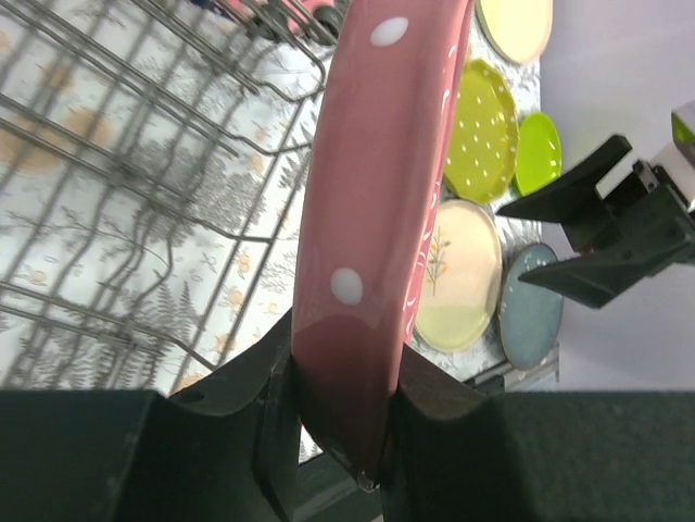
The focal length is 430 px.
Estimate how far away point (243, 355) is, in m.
0.10
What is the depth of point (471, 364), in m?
0.65
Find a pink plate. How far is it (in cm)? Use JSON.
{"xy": [392, 89], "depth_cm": 7.8}
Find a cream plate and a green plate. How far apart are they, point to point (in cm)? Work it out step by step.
Cream plate: pixel (462, 280), depth ≈ 61.6 cm
Green plate: pixel (481, 162), depth ≈ 61.3 cm
Gap across the image ≈ 17.2 cm
Depth gap = 61.6 - 61.3 = 0.3 cm
Total distance = √(gap across the image² + depth gap²) = √(17.2² + 0.3²) = 17.2 cm
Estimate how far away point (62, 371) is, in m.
0.32
